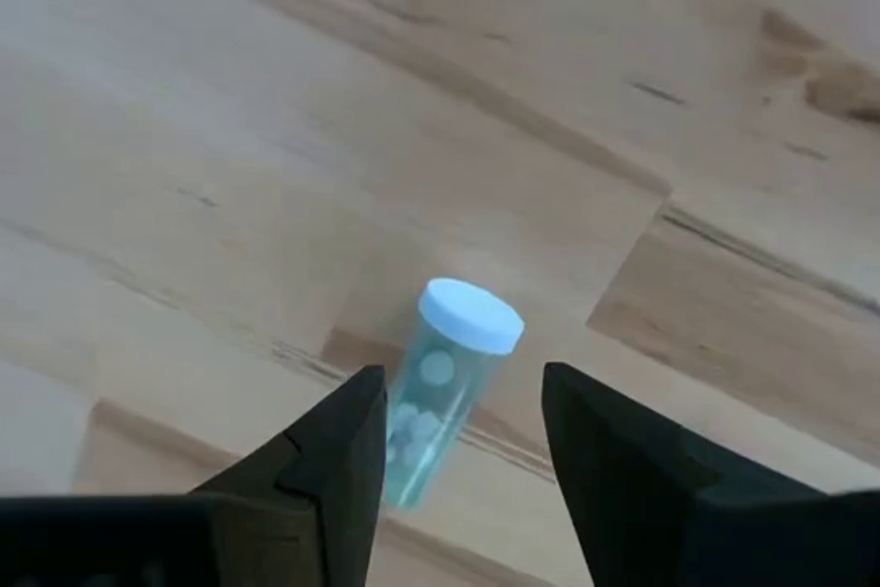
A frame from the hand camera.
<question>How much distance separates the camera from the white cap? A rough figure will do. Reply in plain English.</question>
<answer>The range from the camera to the white cap is 141 millimetres.</answer>
